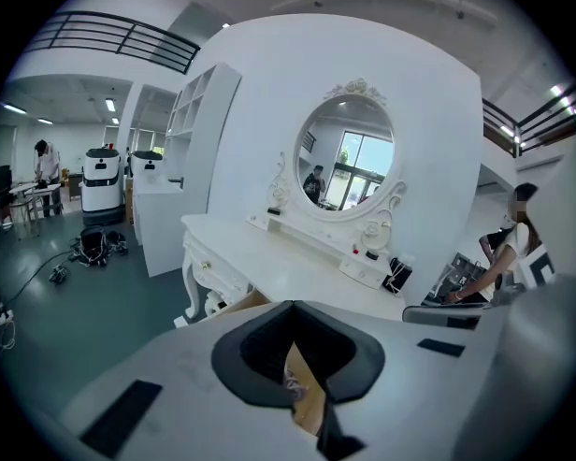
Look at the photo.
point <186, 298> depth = 91.5 centimetres
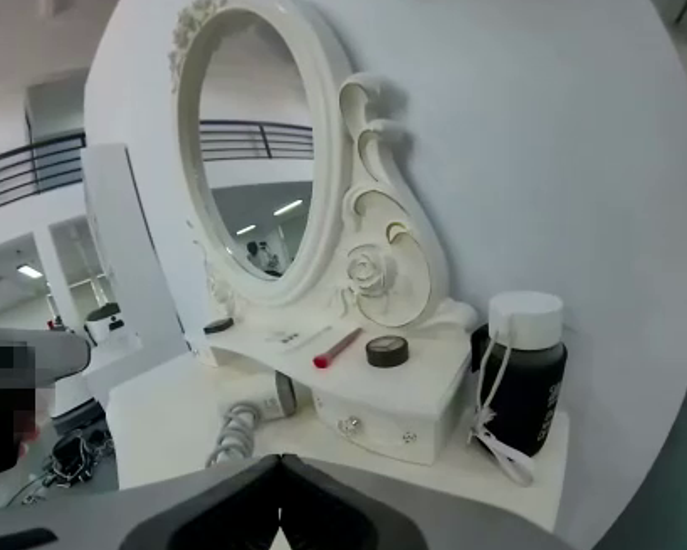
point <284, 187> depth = 45.4 centimetres
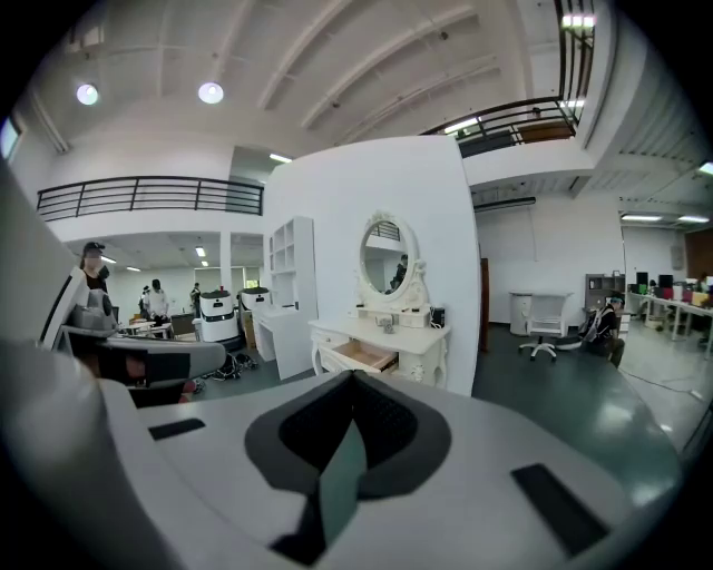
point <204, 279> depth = 373.5 centimetres
